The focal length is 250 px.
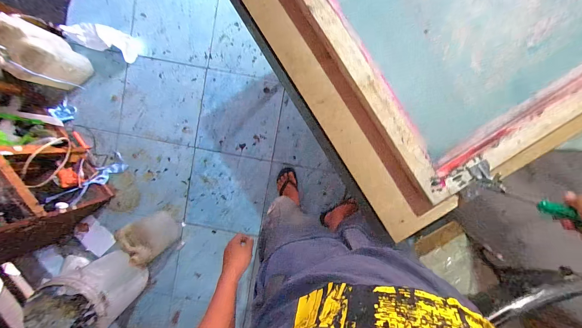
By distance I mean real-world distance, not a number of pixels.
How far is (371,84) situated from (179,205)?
3.810ft

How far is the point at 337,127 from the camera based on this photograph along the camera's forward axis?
52.3 centimetres

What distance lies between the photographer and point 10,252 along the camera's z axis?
103.8 centimetres

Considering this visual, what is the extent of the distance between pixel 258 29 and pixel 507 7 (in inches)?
19.34

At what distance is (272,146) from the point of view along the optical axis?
50.03 inches

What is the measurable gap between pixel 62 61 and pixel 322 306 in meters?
1.37

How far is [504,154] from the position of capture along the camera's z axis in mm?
471

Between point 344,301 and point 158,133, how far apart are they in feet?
4.13

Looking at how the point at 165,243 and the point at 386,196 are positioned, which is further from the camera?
the point at 165,243

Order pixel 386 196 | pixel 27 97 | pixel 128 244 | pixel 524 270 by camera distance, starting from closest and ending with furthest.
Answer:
pixel 386 196, pixel 524 270, pixel 128 244, pixel 27 97

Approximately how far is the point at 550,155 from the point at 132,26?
160.5cm

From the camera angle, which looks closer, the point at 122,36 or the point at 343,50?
the point at 343,50

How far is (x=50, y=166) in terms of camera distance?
1.14 meters

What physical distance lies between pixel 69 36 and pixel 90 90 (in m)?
0.23

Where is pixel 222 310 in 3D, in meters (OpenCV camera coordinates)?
(-0.120, 0.256, 0.443)

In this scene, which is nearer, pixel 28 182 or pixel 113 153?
pixel 28 182

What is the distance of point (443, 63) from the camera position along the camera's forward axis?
1.684 feet

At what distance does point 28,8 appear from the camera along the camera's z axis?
1034 millimetres

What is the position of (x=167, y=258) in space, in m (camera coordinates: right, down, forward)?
(-0.643, 0.491, 1.314)

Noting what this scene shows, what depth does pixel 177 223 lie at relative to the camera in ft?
4.26

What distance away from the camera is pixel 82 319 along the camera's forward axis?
3.151ft

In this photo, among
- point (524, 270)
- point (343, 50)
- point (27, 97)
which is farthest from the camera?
point (27, 97)

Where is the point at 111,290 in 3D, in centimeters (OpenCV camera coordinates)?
(-74.6, 52.4, 104.9)
